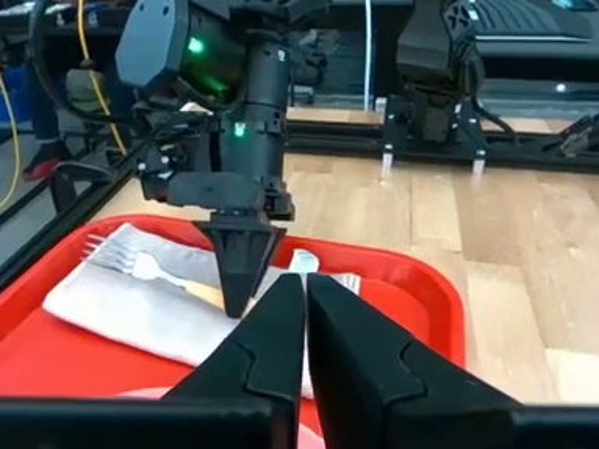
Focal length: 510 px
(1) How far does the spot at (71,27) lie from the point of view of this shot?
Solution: 1721 mm
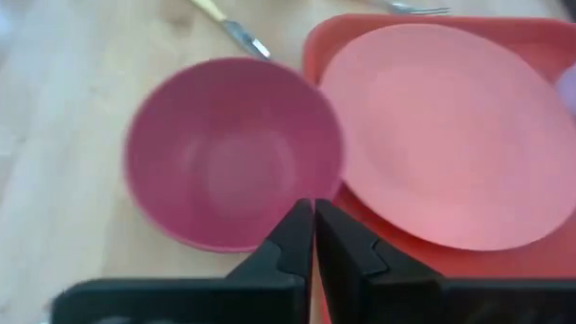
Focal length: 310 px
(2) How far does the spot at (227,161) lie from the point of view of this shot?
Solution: 270 mm
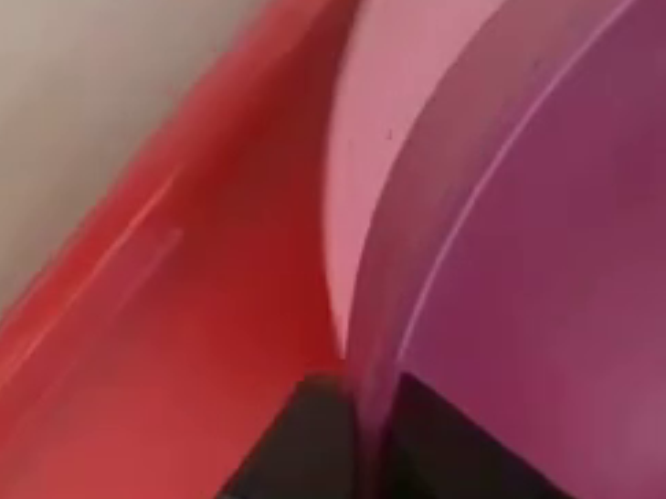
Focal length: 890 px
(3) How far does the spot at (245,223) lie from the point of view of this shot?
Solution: 225 mm
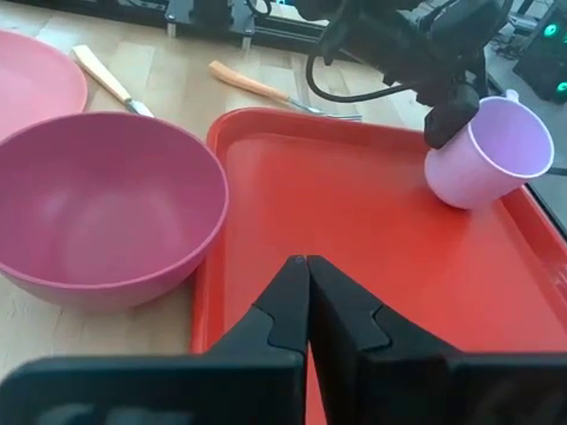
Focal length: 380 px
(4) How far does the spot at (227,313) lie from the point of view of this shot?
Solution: 275 mm
